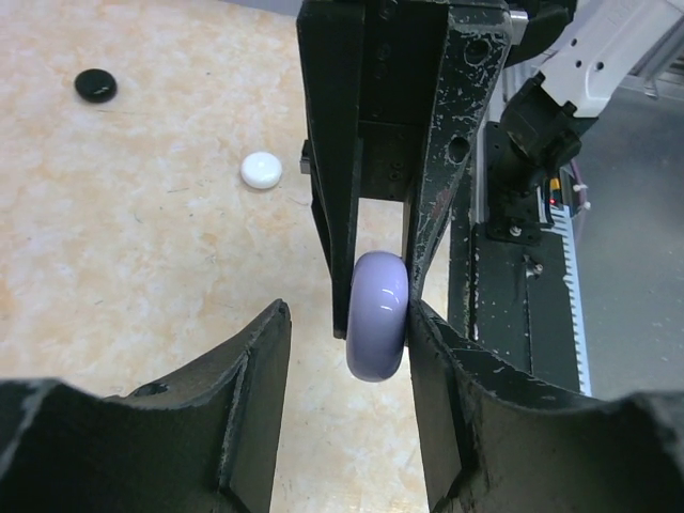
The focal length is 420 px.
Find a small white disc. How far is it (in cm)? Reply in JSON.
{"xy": [262, 168], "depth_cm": 49.8}
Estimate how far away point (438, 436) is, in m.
0.096
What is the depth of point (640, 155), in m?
0.620
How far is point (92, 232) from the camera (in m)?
0.452
